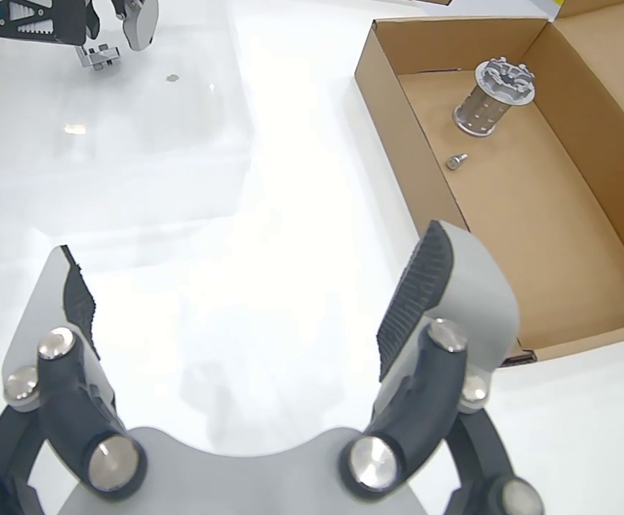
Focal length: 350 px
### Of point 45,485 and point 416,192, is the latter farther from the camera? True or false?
true

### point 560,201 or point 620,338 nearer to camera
point 620,338

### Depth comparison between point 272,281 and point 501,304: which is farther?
point 272,281

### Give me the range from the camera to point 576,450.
28.8 centimeters

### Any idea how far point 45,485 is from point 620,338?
37.9 centimeters

